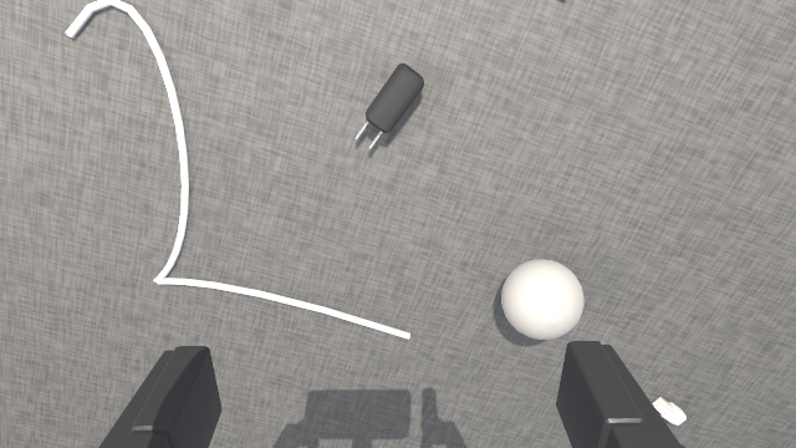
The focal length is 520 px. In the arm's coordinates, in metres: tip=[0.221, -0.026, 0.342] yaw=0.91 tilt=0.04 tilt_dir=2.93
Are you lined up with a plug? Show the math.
Plug: at (393, 100)
Where the gripper would land: (394, 107)
Error right in the image: about -0.001 m
Error up in the image: about 0.004 m
Image right, in the arm's axes = (cos(yaw), sin(yaw)) = (cos(0.91), sin(0.91)) = (0.614, 0.790)
Image up, in the arm's axes = (-sin(yaw), cos(yaw)) = (-0.790, 0.614)
Move = error right * image right + error up * image up = -0.001 * (0.614, 0.790) + 0.004 * (-0.790, 0.614) = (-0.004, 0.002) m
Goal = tip + move = (0.221, -0.026) + (-0.004, 0.002) = (0.217, -0.024) m
Length of the move = sqrt((-0.004)^2 + 0.002^2) = 0.004 m
Lined up (within 0.02 m)? 0.004 < 0.02, so yes
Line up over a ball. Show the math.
Ball: at (542, 299)
Where the gripper would land: (394, 107)
Error right in the image: about 0.115 m
Error up in the image: about -0.143 m
Image right, in the arm's axes = (cos(yaw), sin(yaw)) = (cos(0.91), sin(0.91)) = (0.614, 0.790)
Image up, in the arm's axes = (-sin(yaw), cos(yaw)) = (-0.790, 0.614)
Move = error right * image right + error up * image up = 0.115 * (0.614, 0.790) + (-0.143) * (-0.790, 0.614) = (0.184, 0.003) m
Goal = tip + move = (0.221, -0.026) + (0.184, 0.003) = (0.405, -0.023) m
Length of the move = sqrt(0.184^2 + 0.003^2) = 0.184 m
Lined up to begin with (within 0.02 m)? 0.184 >= 0.02, so no
